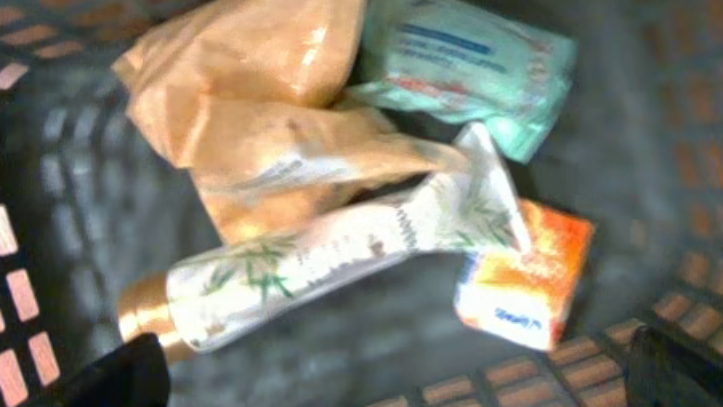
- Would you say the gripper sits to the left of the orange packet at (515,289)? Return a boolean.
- true
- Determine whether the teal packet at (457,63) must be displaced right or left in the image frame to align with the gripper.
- left
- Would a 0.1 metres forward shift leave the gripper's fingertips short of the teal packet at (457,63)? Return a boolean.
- true
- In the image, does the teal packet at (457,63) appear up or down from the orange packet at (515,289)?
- up
